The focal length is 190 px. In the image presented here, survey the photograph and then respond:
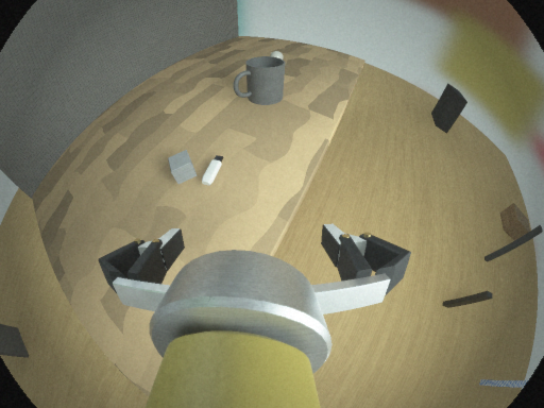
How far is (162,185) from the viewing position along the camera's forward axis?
0.262m

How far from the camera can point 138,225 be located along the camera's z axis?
0.227m

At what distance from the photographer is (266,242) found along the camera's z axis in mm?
224

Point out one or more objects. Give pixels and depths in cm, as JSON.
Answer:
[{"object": "block", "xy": [182, 167], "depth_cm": 24.1}, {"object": "plug", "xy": [211, 170], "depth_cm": 26.3}, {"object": "mug", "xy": [262, 80], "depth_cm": 31.5}]

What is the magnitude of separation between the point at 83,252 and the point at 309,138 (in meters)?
0.429

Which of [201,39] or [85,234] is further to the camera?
[201,39]

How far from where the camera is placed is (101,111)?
405mm

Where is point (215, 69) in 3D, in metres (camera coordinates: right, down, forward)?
(-0.176, -0.416, 0.481)

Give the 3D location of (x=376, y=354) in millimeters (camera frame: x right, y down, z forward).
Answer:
(614, 883, 776)

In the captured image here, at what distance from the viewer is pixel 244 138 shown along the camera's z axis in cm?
31.1

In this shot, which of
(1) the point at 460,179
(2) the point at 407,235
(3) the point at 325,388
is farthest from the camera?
(1) the point at 460,179

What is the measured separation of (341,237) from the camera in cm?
10.7

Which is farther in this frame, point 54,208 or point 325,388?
point 325,388

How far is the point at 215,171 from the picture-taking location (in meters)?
0.263

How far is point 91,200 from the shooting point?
24.5cm

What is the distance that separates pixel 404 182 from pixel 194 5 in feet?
6.073

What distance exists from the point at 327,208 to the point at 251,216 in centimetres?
108.7

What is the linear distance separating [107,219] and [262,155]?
27.3 cm
